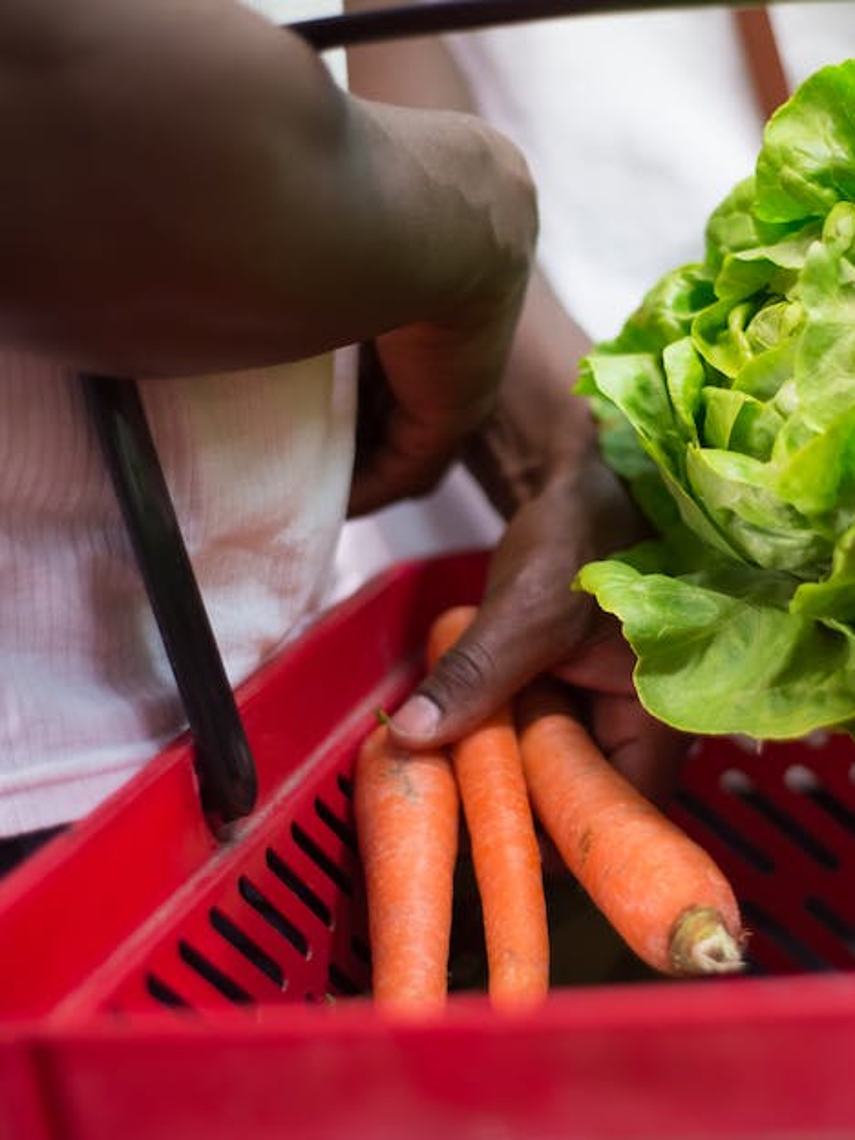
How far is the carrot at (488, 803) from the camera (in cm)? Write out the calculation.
Edges: (458, 608), (528, 1002)
Physical size ≈ 17.9 cm
Size in the image = sqrt((528 - 458)^2 + (1002 - 608)^2) = 400 px
Focal length ≈ 1590 px
Distance = focal length * physical size / size in the image = 1590 * 17.9 / 400 = 71.2 cm
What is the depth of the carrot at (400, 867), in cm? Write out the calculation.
Edges: (387, 730), (387, 1008)
Physical size ≈ 12.1 cm
Size in the image = 1008 - 730 = 278 px
Distance = focal length * physical size / size in the image = 1590 * 12.1 / 278 = 69.2 cm
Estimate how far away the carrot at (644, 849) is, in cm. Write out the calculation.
Edges: (520, 703), (735, 971)
Physical size ≈ 14.7 cm
Size in the image = sqrt((735 - 520)^2 + (971 - 703)^2) = 344 px
Distance = focal length * physical size / size in the image = 1590 * 14.7 / 344 = 67.9 cm
